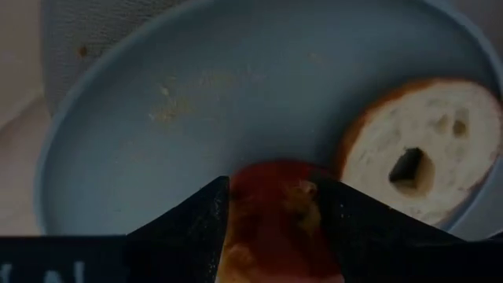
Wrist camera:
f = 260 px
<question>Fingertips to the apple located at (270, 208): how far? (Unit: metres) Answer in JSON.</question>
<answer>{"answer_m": 0.01}</answer>
